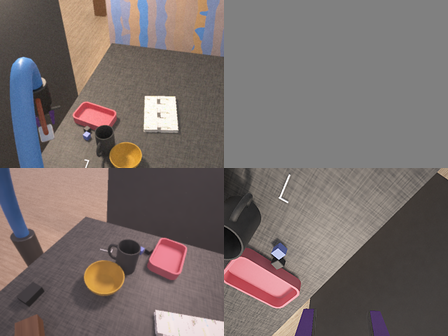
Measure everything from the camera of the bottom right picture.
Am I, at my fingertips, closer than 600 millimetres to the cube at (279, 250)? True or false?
True.
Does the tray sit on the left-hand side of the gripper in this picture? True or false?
True.
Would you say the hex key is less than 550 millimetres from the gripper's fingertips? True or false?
True.
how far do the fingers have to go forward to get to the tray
Still 263 millimetres.
